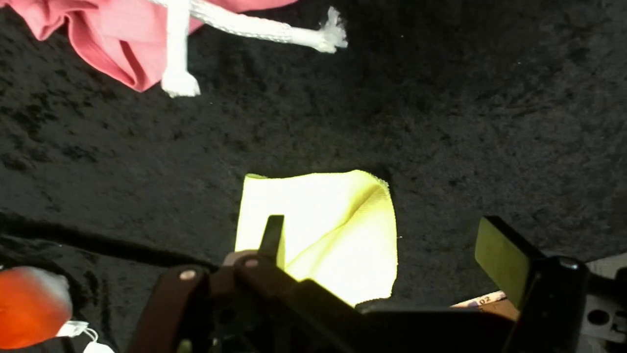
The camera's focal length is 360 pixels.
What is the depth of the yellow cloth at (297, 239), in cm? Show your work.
Real span ≈ 15.0 cm
Endpoints: (236, 242), (396, 236)
Span in pixels = sqrt((396 - 236)^2 + (242 - 236)^2) = 160 px
Distance from the camera = focal length * real span / span in pixels = 360 * 15.0 / 160 = 33.8 cm
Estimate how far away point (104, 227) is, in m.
0.355
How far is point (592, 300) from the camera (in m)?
0.111
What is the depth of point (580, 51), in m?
0.277
